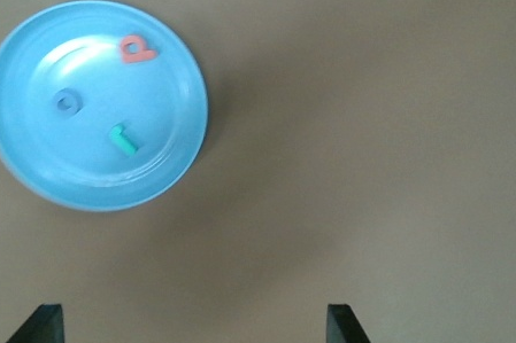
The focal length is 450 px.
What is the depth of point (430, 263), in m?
0.540
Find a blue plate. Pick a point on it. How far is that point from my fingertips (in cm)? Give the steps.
Where the fingertips would meet: at (197, 313), depth: about 16.4 cm
Blue plate: at (95, 93), depth: about 41.9 cm
Forward = object depth - fingertip depth = 41.9 - 16.4 = 25.5 cm
Right of the fingertips: about -11.1 cm
Down from the fingertips: about -11.1 cm
Total distance = sqrt(forward^2 + right^2 + down^2) = sqrt(25.5^2 + (-11.1)^2 + (-11.1)^2) = 29.9 cm
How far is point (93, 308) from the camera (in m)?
0.491
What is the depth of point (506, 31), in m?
0.465
